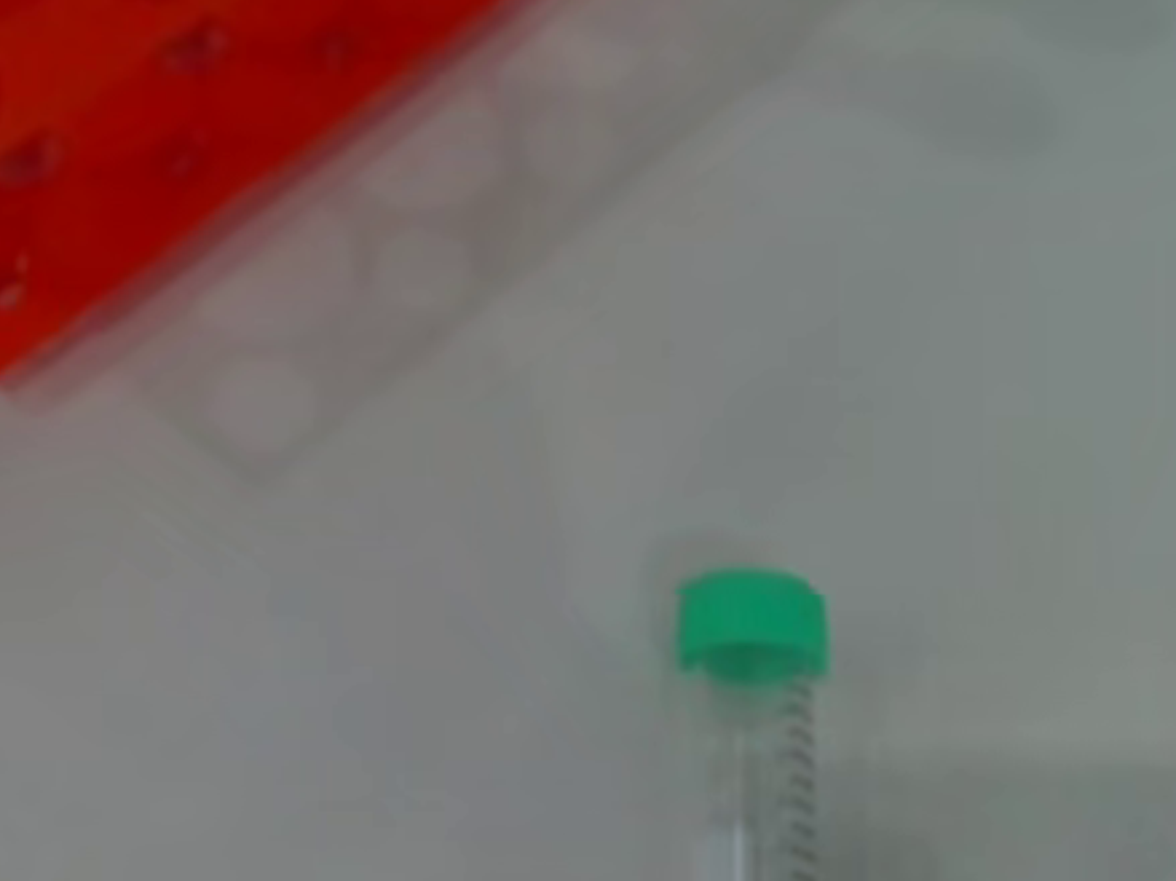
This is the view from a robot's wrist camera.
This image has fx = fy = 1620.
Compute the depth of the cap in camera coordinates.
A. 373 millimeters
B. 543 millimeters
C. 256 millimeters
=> C. 256 millimeters
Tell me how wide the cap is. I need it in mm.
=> 24 millimeters
